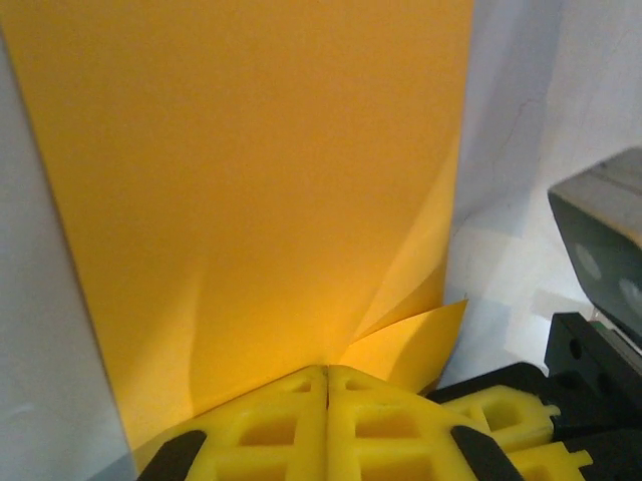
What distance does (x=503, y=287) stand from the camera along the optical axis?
191 millimetres

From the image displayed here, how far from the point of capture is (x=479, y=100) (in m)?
0.125

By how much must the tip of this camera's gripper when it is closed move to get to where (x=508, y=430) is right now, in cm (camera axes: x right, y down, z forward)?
(5.1, 1.9, 1.7)

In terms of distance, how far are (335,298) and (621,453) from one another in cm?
8.1

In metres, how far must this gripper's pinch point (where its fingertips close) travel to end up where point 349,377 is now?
0.013

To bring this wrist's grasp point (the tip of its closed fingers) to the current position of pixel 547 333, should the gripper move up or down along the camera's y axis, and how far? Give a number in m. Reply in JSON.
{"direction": "down", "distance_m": 0.039}

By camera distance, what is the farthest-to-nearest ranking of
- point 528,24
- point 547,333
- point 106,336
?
point 547,333
point 528,24
point 106,336

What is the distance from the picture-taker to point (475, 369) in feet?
0.621

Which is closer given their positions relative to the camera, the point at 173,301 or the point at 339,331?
the point at 173,301

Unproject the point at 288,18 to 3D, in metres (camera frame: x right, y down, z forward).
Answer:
(-0.005, -0.036, 0.063)

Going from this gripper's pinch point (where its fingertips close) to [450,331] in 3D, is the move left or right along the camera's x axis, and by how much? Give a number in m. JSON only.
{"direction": "right", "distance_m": 0.043}

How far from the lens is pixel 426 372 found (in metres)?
0.133

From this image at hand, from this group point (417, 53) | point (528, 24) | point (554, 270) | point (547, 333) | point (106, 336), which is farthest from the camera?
point (547, 333)

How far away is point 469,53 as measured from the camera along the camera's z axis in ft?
0.370

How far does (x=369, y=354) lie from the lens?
105 millimetres

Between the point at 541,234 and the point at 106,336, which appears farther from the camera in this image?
the point at 541,234

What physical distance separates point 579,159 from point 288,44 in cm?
25.6

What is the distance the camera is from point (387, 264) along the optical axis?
10.1cm

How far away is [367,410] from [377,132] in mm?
56

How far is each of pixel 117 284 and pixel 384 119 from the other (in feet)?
0.205

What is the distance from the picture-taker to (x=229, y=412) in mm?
69

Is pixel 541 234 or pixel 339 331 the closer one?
pixel 339 331

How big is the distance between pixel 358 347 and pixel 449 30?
0.082 m

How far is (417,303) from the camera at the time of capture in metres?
0.119

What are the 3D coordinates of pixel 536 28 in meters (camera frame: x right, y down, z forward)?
(0.080, -0.079, 0.146)

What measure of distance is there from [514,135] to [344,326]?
0.112 metres

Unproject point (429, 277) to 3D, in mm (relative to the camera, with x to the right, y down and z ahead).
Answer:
(33, 11, 120)
